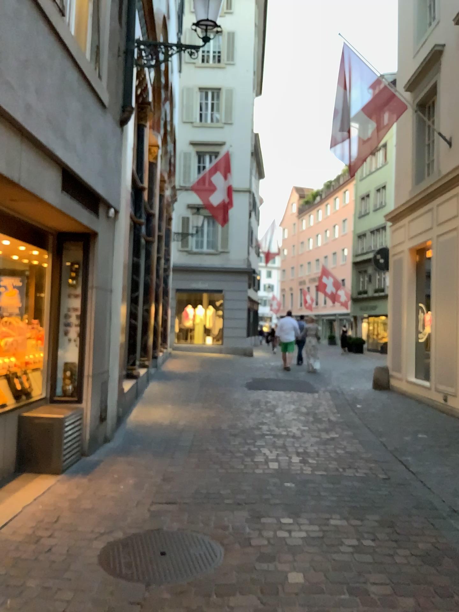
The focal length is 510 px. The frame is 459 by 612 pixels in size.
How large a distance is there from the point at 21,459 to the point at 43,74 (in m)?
3.08

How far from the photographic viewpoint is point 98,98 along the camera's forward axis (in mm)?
4879

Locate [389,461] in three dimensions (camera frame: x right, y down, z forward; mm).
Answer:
(1536, 1545, 4898)

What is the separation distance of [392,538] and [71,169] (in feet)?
11.7

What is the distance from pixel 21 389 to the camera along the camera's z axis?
15.0 feet

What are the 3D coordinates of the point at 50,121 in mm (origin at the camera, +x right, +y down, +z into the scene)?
(-1269, -1263, 3656)

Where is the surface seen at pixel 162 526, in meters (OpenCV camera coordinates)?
(-0.43, 1.48, 3.35)

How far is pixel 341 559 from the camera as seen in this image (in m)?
2.90

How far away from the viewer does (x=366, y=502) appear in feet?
12.5

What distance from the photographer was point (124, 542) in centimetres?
310

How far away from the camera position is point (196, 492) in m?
3.96

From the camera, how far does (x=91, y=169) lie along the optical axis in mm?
4660

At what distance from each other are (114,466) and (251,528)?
5.60ft

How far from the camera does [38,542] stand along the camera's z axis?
303cm

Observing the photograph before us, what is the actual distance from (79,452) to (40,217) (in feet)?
7.36

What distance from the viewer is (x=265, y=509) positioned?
11.9ft
